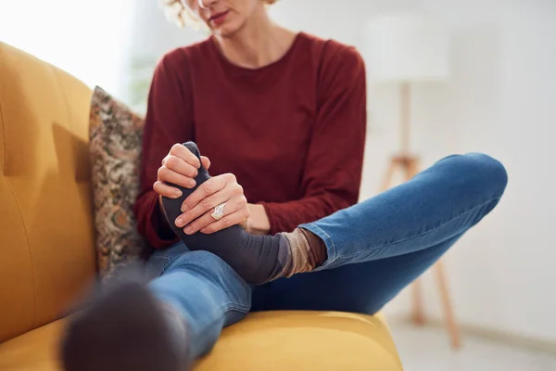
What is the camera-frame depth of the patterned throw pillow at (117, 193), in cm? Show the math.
Opposite edges: (102, 88), (106, 278)
True size across the view ~ 37.6 cm
Size in pixels = sqrt((106 - 102)**2 + (278 - 88)**2) = 190 px
Focal length ~ 600 px
Depth = focal length * true size / size in pixels = 600 * 37.6 / 190 = 118.7 cm
